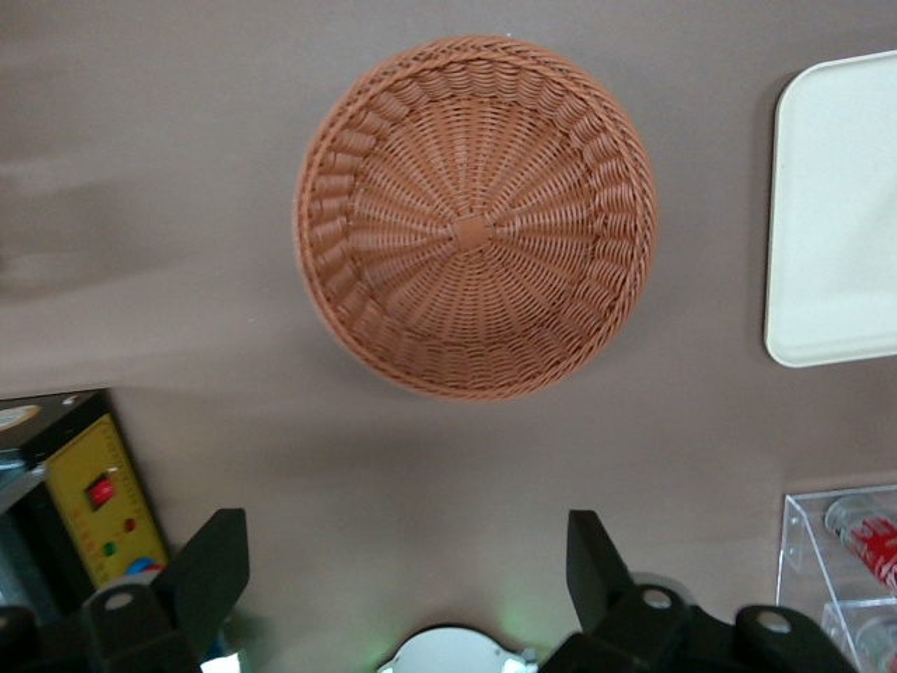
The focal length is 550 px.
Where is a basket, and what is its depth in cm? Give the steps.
Position in the image: (474, 211)
Endpoints: (475, 37), (475, 398)
Size in pixels = 398 - 37 = 361 px
True size: about 28.9 cm
Distance = focal length * true size / size in pixels = 550 * 28.9 / 361 = 44.0 cm
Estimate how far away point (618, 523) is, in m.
0.604
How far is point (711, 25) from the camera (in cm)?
43.0
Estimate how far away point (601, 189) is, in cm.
45.3
